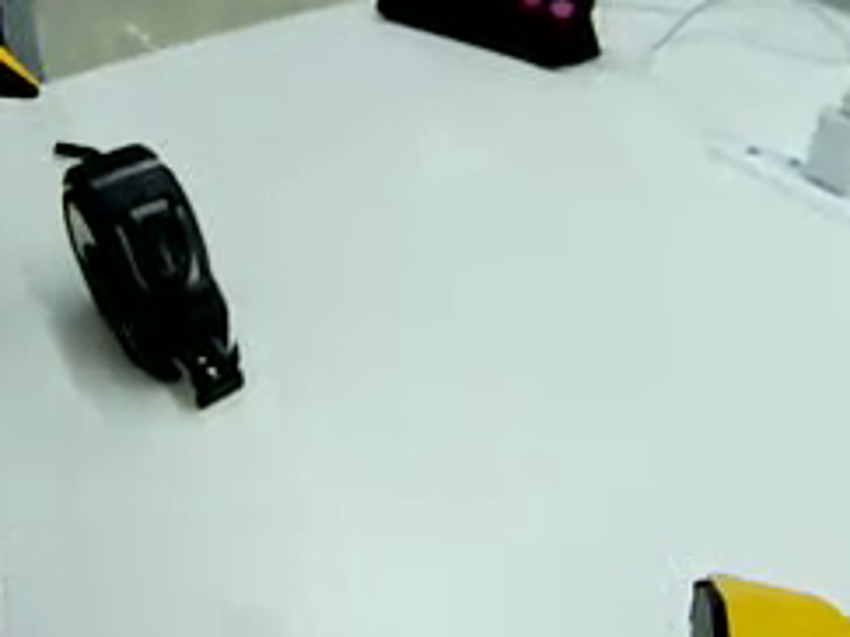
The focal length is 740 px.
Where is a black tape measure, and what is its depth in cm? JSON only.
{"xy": [131, 222], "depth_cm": 28.4}
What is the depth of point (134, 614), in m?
0.211
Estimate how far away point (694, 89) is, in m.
0.563
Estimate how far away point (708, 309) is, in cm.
33.3
